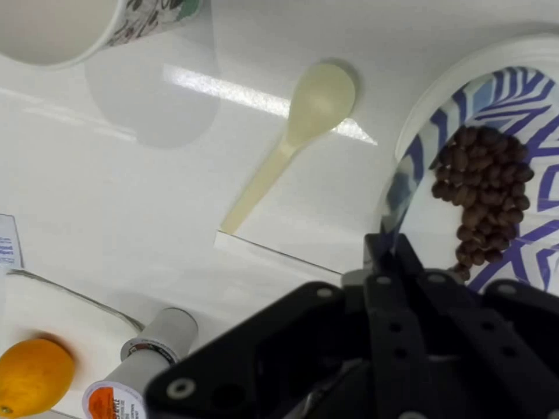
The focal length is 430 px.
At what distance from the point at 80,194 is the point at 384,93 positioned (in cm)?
24.9

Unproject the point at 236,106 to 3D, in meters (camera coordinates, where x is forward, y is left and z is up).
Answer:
(0.292, 0.029, 0.070)

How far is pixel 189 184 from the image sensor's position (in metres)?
0.326

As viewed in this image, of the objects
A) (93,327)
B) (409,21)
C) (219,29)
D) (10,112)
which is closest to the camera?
(409,21)

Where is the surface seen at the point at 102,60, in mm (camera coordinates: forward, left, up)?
(303, 120, 102)

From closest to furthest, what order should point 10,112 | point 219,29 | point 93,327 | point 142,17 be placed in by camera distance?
1. point 142,17
2. point 219,29
3. point 10,112
4. point 93,327

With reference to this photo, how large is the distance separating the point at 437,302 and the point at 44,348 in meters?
0.405

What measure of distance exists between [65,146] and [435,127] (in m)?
0.291

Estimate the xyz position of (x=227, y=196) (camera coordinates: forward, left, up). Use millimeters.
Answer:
(322, 38, 9)

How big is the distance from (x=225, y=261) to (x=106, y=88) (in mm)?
153

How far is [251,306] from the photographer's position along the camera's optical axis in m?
0.358

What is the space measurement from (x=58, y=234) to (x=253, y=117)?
207 mm

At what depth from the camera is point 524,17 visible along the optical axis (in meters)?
0.230

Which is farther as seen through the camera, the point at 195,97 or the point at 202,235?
the point at 202,235

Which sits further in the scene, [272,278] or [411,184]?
[272,278]

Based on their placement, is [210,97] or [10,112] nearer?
[210,97]

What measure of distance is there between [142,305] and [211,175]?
14.8 centimetres

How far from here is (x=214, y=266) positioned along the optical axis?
1.151 ft

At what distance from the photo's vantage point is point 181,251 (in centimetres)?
35.3

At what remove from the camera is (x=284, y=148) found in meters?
0.294

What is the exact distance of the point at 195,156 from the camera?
316mm

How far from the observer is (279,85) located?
27.9 cm

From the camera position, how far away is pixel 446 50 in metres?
0.246
